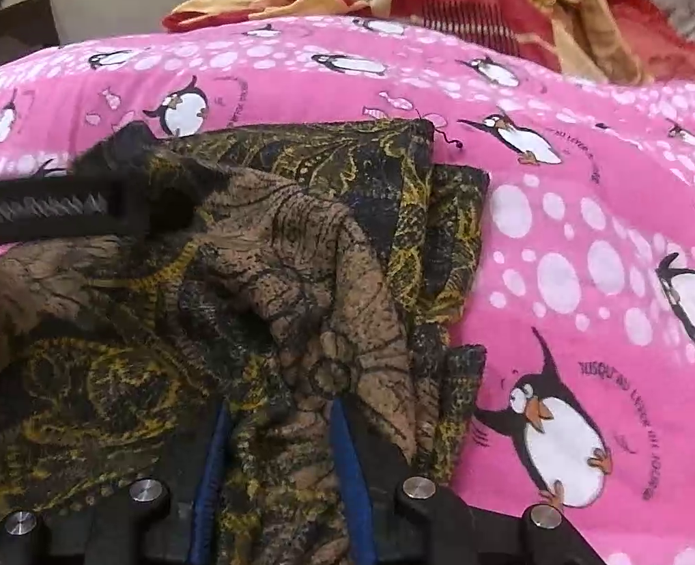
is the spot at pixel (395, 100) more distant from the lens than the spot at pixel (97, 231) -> Yep
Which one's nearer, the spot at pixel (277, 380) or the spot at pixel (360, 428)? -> The spot at pixel (360, 428) is nearer.
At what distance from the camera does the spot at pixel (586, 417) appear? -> It's about 11.4 centimetres away.
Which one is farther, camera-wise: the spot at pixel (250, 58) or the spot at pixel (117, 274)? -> The spot at pixel (250, 58) is more distant.
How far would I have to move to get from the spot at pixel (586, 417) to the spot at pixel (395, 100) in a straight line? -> Approximately 16.8 centimetres.
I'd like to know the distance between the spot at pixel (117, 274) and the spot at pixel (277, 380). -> ~6.9 centimetres
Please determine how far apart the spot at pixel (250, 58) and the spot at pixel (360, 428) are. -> Somewhere around 23.5 centimetres.
